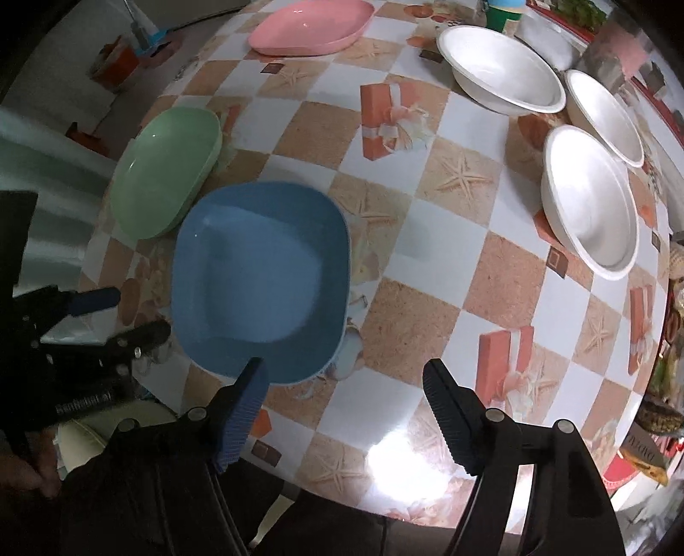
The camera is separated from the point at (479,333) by 0.173 m.
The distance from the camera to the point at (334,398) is 0.183 m.
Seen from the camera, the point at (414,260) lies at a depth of 0.180 m.
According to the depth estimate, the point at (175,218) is 0.182 m from the camera.
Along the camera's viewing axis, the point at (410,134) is 0.183 m out.
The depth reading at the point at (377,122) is 0.186 m.
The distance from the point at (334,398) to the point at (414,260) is 0.116 m.
